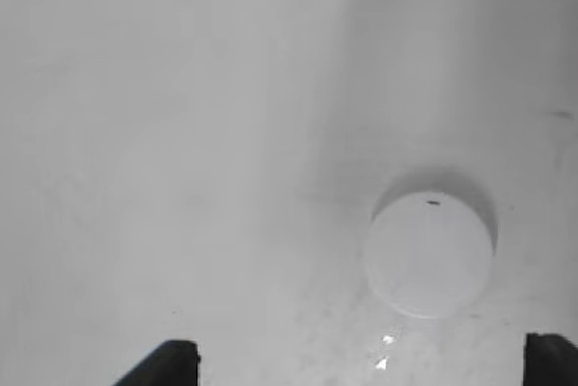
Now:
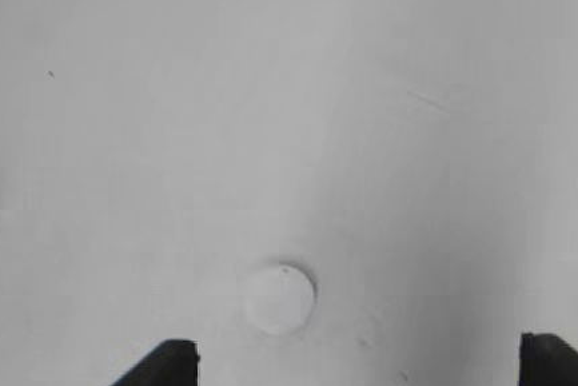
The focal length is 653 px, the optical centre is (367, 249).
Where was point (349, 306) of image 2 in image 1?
[560, 254]
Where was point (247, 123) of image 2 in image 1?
out of view
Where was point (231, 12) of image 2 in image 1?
out of view
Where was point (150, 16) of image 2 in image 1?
out of view
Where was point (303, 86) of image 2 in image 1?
out of view
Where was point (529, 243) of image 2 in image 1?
out of view
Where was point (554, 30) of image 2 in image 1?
out of view
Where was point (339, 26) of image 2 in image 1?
out of view
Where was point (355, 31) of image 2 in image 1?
out of view
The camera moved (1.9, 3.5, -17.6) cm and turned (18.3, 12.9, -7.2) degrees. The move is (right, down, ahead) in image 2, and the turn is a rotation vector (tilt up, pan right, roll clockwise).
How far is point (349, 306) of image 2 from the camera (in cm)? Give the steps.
Same point in image 1: (560, 254)
Lens distortion: small
Without the rotation = (560, 254) rotated by (-18.3, -12.9, 7.2) degrees = (398, 482)
Shift in y = 482 − 306 = 176 px
Pixels from centre = 482 − 249 = 233 px
Depth = (focal length × move down − pixels from centre × move ahead) / shift = (653 × 3.5 − 233 × (-17.6)) / 176 = (2285.5 − (-4100.8)) / 176 = 6386.3 / 176 = 36.3 cm
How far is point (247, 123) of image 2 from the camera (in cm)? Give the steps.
Same point in image 1: out of view, so can't triangulate
Depth ≈ 38.0 cm
